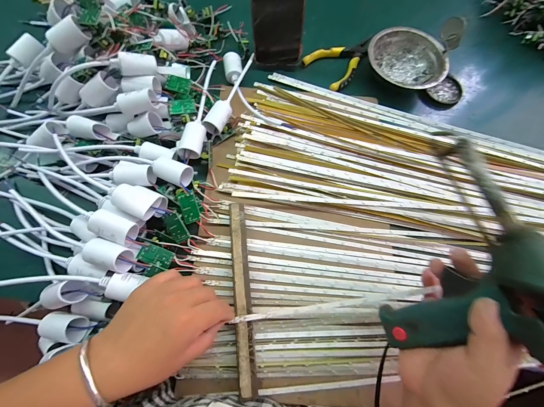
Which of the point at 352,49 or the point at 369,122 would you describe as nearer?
the point at 369,122

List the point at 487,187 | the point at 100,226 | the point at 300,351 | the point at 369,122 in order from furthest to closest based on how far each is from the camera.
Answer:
the point at 369,122, the point at 300,351, the point at 100,226, the point at 487,187

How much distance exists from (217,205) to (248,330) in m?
0.16

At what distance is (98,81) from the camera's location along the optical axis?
31.4cm

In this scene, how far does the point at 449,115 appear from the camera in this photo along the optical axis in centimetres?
40.9

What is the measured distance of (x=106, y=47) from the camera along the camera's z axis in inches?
12.74

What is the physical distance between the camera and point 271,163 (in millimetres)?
343

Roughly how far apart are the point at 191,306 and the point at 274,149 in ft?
0.73

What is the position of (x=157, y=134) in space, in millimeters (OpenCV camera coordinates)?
(-163, -99, 352)

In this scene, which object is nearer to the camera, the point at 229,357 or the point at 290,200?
the point at 229,357

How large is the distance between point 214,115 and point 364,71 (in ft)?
0.92

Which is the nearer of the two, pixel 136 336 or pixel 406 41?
pixel 136 336

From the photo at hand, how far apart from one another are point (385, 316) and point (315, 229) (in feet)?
0.43

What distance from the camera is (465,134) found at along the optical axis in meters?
0.38

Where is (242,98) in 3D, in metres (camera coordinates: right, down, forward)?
(-0.045, -0.163, 0.381)

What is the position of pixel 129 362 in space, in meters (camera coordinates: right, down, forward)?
(-0.115, 0.129, 0.199)

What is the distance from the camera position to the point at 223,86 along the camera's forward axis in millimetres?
409

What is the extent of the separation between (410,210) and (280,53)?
13.56 inches

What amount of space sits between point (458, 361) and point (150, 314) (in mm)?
253

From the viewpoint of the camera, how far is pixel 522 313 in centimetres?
18.3

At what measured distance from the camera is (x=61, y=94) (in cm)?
32.8

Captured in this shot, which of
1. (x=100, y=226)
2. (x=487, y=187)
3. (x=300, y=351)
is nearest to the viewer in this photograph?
(x=487, y=187)

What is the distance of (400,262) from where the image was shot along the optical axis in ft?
1.07
